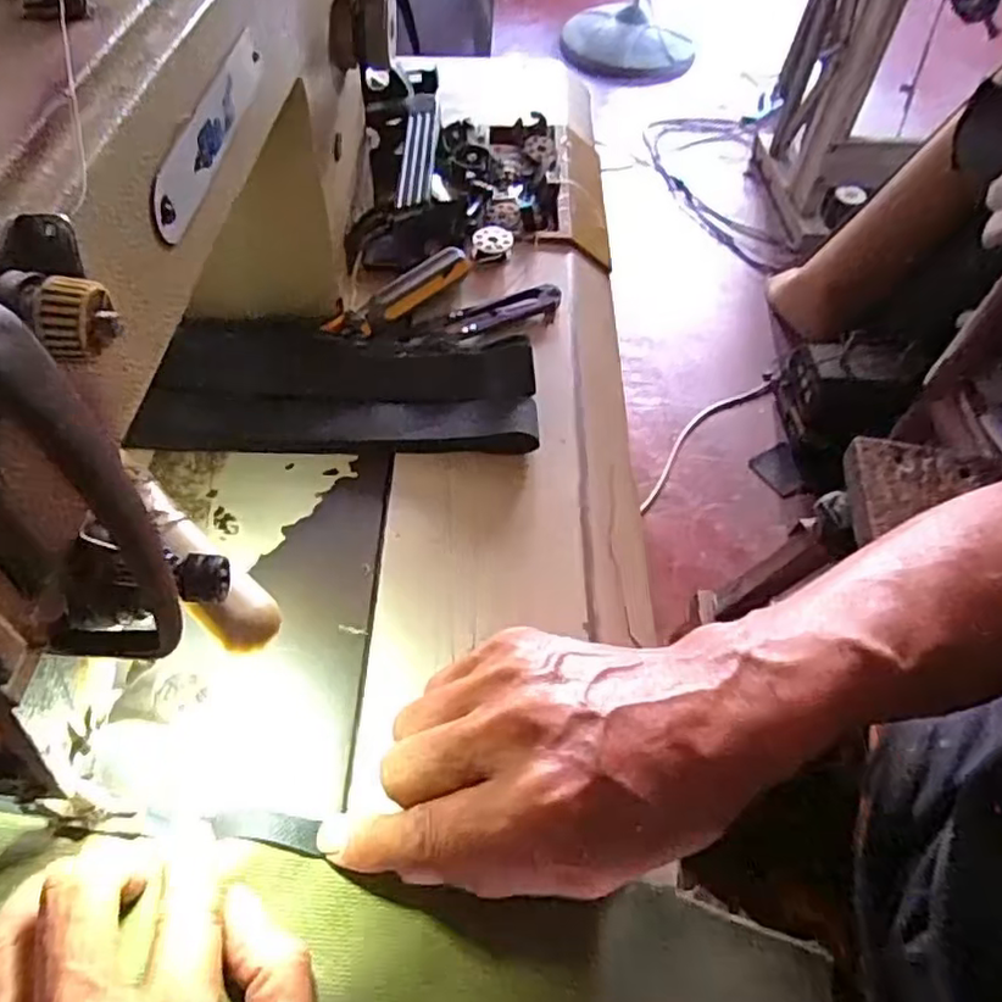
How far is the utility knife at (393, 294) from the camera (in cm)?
43.0
